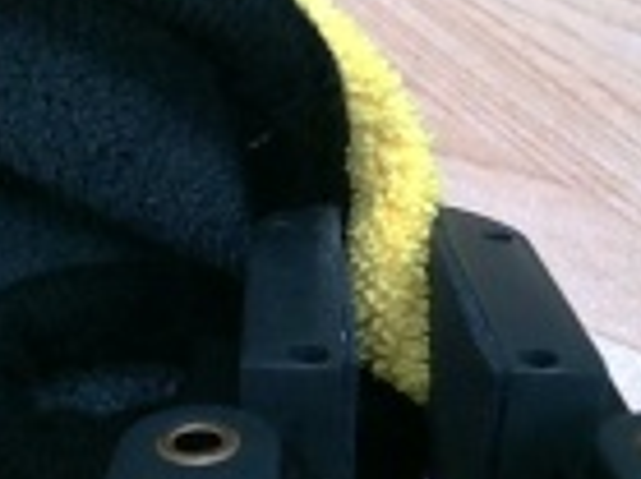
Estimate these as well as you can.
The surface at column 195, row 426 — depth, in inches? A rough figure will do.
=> ~3 in
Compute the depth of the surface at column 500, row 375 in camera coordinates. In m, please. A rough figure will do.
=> ~0.07 m
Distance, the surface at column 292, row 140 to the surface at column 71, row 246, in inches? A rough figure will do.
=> ~1 in
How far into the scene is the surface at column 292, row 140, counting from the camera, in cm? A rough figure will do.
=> ~10 cm
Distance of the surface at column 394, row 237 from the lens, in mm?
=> ~100 mm
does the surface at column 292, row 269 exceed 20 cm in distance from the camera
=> No
